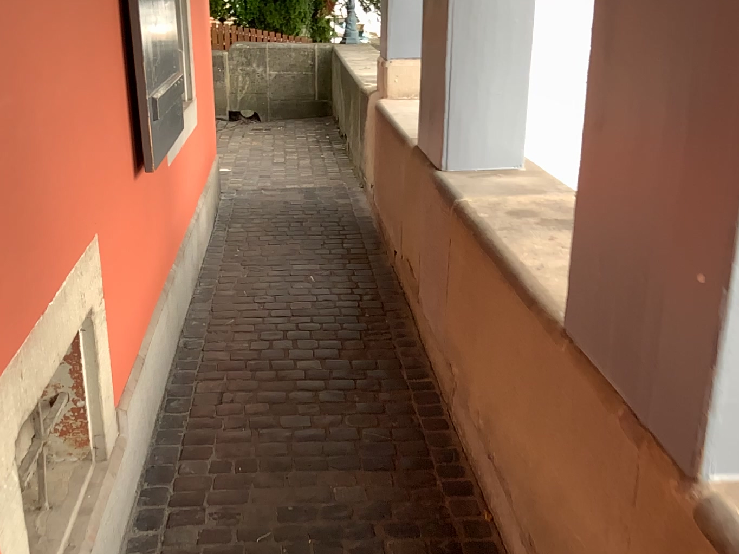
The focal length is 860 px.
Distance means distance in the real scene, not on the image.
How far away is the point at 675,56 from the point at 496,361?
1149 millimetres

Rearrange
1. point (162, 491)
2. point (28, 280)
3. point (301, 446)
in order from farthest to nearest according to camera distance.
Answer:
point (301, 446), point (162, 491), point (28, 280)

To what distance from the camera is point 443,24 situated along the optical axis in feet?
10.5

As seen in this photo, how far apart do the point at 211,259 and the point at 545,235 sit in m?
2.54

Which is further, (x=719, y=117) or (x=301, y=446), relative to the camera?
(x=301, y=446)

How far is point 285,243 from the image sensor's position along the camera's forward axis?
4.84 meters

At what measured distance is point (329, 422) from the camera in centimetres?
287

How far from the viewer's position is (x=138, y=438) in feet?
8.27

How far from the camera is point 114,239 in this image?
2357mm

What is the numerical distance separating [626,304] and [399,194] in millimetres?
2770

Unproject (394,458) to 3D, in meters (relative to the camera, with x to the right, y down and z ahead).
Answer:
(0.08, 0.56, 2.65)

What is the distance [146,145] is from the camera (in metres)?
2.97

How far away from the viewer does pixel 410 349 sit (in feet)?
11.4

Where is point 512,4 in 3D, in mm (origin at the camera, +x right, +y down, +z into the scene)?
(502, -962, 3120)

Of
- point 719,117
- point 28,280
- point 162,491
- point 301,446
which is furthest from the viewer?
point 301,446

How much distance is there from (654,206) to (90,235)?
1322 mm

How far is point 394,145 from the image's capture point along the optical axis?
4.37 metres

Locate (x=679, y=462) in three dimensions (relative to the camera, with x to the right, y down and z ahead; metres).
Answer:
(0.45, 0.27, 1.29)

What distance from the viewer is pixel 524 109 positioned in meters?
3.31

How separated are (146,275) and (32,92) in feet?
4.43

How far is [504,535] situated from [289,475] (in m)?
0.66
